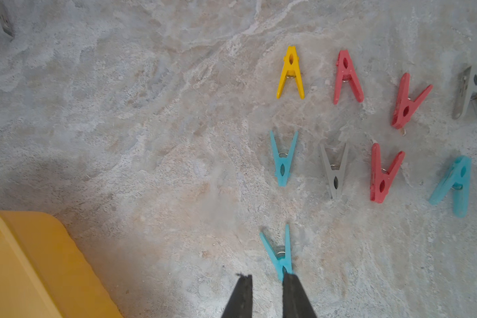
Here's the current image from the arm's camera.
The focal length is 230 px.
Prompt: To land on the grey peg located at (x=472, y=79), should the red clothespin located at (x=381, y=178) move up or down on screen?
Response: up

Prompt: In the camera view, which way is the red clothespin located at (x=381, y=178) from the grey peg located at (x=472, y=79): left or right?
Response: left

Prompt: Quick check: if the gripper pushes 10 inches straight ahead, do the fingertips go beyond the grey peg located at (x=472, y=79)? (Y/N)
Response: Y.

